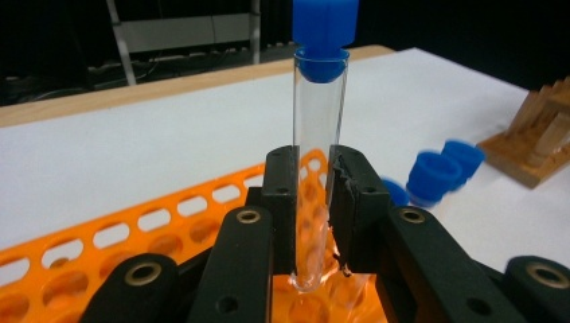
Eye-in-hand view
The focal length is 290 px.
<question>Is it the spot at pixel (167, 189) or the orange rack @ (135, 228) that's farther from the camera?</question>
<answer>The spot at pixel (167, 189).</answer>
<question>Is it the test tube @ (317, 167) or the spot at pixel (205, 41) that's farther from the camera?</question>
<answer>The spot at pixel (205, 41).</answer>
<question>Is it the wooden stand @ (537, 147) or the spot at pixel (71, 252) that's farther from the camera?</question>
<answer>The wooden stand @ (537, 147).</answer>
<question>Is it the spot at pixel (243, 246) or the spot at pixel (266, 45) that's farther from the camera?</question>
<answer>The spot at pixel (266, 45).</answer>
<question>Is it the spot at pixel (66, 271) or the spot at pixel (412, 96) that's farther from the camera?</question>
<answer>The spot at pixel (412, 96).</answer>
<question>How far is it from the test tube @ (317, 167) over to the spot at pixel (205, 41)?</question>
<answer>Approximately 1.821m.</answer>
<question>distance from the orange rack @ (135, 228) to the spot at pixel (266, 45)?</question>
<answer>Approximately 2.440m.</answer>
